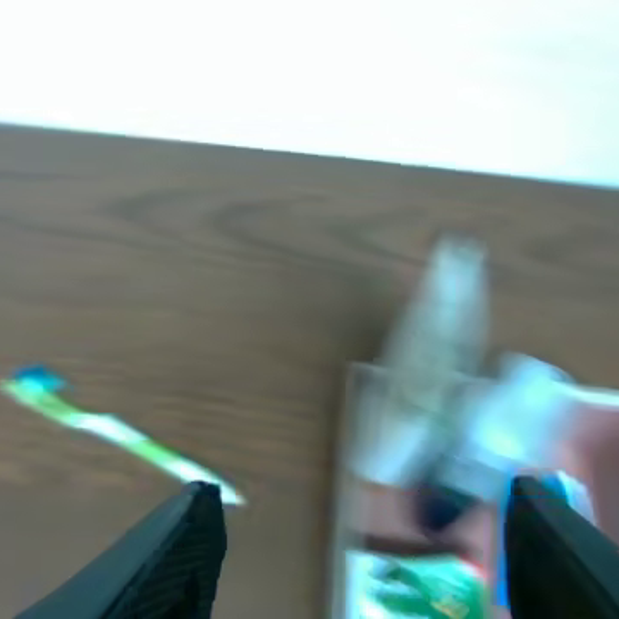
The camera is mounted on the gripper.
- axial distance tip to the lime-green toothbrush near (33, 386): 272 millimetres
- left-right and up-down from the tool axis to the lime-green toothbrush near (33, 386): 233 millimetres left and 158 millimetres down
